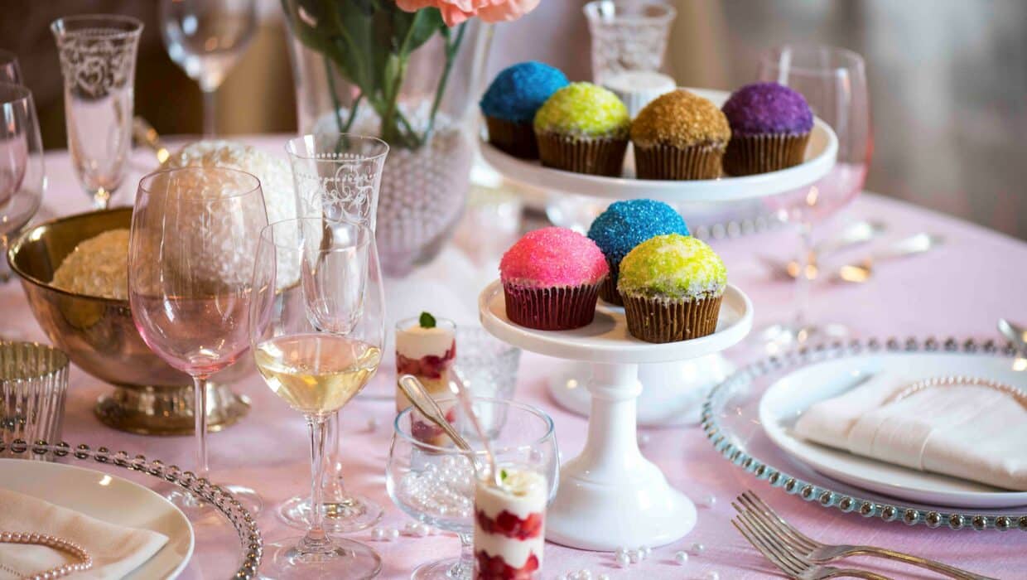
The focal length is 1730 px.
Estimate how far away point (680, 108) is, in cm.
121.3
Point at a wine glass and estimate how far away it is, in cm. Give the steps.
Location: (337, 197)
Edge pixels: (334, 529), (337, 136)
Size in pixels = √((337 - 334)² + (529 - 136)²) = 393 px
Physical size ≈ 25.2 cm
Depth = focal length × physical size / size in pixels = 1730 × 25.2 / 393 = 110.9 cm
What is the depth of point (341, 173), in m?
1.095
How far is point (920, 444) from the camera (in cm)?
111.9
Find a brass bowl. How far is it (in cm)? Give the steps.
Location: (112, 336)
Edge pixels: (24, 230), (192, 431)
Size in pixels = √((192 - 24)² + (431 - 230)²) = 262 px
Physical size ≈ 18.2 cm
Depth = focal length × physical size / size in pixels = 1730 × 18.2 / 262 = 120.2 cm
